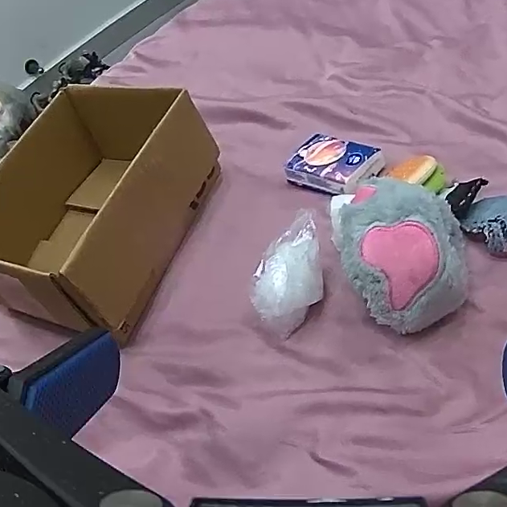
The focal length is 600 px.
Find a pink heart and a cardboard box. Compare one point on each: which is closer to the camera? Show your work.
Pink heart: at (401, 251), depth ~ 33.1 cm
Cardboard box: at (97, 178), depth ~ 55.6 cm
Compare the depths: 33.1 < 55.6
Answer: pink heart
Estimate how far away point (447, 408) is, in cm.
32.8
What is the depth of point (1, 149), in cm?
136.9
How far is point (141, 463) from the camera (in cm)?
34.1
